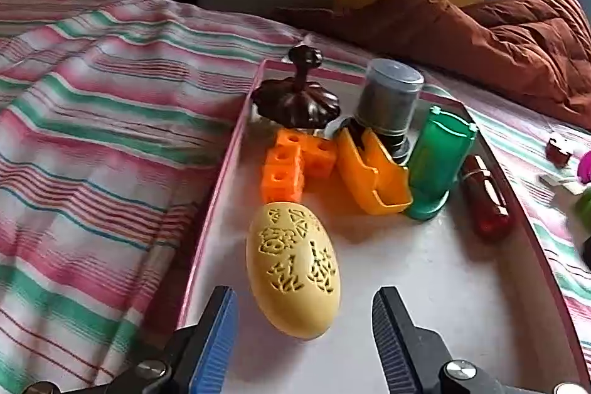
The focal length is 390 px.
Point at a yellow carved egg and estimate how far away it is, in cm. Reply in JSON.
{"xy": [293, 270], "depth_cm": 15.1}
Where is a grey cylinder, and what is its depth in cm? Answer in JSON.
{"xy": [390, 100], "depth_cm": 25.3}
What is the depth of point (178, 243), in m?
0.186
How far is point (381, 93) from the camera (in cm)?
25.2
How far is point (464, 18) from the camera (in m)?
0.413
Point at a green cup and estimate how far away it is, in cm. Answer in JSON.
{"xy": [439, 162], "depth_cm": 23.5}
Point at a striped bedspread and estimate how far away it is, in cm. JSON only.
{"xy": [19, 156], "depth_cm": 22.0}
